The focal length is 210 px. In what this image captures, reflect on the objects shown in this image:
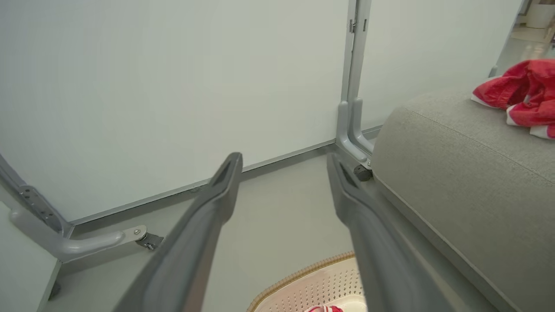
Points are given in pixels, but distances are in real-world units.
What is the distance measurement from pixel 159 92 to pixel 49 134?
0.273 m

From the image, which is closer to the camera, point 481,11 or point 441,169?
point 441,169

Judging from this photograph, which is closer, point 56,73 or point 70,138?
point 56,73

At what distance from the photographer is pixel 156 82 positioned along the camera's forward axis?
0.519 metres

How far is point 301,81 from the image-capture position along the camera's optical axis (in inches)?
26.76

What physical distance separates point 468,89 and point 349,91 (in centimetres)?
35.0

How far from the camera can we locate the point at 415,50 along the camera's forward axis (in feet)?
2.623

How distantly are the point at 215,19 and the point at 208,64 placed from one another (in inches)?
4.20

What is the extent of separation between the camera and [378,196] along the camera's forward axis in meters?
0.695

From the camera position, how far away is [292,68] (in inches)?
25.44

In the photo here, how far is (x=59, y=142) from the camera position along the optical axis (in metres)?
0.492

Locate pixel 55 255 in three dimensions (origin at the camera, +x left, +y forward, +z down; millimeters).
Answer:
(548, 484, 263)

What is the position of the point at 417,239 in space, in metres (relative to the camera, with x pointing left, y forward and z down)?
(-0.381, 0.572, 0.249)

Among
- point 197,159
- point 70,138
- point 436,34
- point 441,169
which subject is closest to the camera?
point 441,169

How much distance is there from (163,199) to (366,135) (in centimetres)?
84.2

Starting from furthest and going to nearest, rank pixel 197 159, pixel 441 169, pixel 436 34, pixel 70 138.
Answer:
1. pixel 436 34
2. pixel 197 159
3. pixel 70 138
4. pixel 441 169

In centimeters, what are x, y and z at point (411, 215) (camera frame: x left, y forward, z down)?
(-34.1, 53.6, 17.0)

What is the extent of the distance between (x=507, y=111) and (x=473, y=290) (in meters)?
0.404

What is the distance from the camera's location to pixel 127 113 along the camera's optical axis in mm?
525

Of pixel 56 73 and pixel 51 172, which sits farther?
pixel 51 172

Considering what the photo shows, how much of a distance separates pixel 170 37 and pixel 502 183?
0.715 meters

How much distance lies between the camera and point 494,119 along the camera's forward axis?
1.294 ft

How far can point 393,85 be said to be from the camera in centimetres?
84.7
